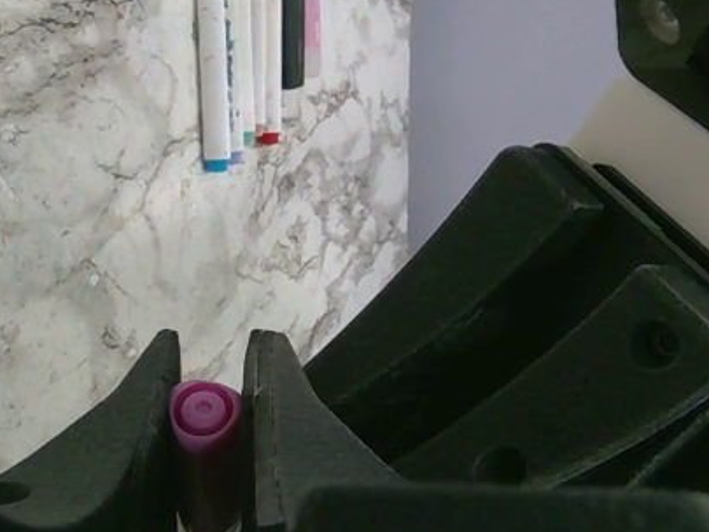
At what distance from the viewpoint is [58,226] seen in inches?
10.77

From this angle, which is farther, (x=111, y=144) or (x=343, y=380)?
(x=111, y=144)

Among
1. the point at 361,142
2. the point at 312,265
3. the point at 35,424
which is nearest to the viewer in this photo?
the point at 35,424

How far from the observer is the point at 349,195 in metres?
0.590

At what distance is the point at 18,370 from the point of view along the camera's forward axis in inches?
10.23

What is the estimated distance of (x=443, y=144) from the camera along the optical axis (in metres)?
0.769

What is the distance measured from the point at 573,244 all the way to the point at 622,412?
1.41 inches

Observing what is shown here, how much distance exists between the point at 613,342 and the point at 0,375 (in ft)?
0.674

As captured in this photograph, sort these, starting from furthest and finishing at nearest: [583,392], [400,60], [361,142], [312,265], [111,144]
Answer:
[400,60], [361,142], [312,265], [111,144], [583,392]

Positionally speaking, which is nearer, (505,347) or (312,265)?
(505,347)

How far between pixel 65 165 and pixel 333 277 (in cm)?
31.5

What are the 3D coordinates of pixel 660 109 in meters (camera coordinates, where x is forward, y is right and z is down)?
(0.159, 0.060, -0.031)

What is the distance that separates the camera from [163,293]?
1.145ft

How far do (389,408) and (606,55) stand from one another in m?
0.629

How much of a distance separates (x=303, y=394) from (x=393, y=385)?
4.8cm

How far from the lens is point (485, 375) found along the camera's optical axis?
0.159 metres

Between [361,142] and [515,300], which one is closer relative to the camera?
[515,300]

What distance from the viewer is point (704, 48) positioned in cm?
13.8

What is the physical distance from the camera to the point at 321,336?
561 mm

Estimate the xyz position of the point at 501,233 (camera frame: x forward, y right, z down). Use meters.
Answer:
(0.150, 0.028, -0.006)

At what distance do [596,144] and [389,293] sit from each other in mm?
55

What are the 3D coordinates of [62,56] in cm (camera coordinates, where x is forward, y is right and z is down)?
(26.6, -10.7, -7.7)

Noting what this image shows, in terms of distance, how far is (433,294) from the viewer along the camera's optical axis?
15.4 centimetres
